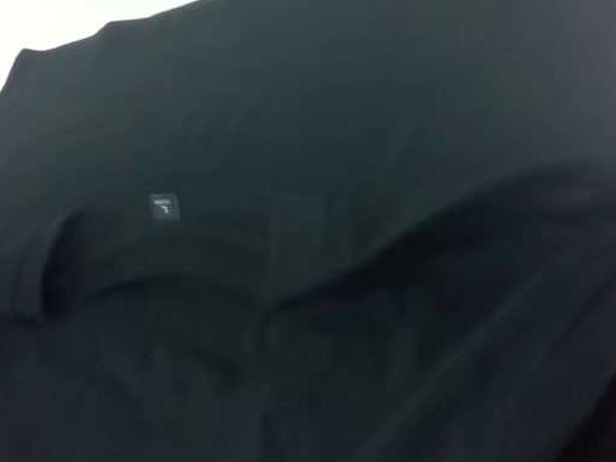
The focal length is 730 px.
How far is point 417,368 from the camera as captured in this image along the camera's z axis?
286mm

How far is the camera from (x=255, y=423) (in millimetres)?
300

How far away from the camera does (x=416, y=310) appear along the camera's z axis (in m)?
0.308

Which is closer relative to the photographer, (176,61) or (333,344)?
(333,344)

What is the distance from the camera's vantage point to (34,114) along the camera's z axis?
23.34 inches

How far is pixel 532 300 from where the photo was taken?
28.3 centimetres

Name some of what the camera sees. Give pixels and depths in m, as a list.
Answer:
- small blue neck label [165, 208]: 0.425 m

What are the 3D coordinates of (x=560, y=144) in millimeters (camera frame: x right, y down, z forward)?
(111, -38, 329)

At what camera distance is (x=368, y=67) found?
1.420ft

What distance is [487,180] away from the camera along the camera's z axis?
12.87 inches

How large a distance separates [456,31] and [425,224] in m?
0.147

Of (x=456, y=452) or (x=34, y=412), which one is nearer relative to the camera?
(x=456, y=452)

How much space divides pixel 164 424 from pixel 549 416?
0.161 metres

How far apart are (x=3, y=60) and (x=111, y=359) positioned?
1.502 feet

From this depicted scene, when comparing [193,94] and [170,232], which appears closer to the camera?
[170,232]

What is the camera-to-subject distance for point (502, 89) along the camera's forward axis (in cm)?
37.0

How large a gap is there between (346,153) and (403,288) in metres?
0.100

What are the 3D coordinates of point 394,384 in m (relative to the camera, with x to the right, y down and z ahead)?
(0.033, 0.060, 0.286)
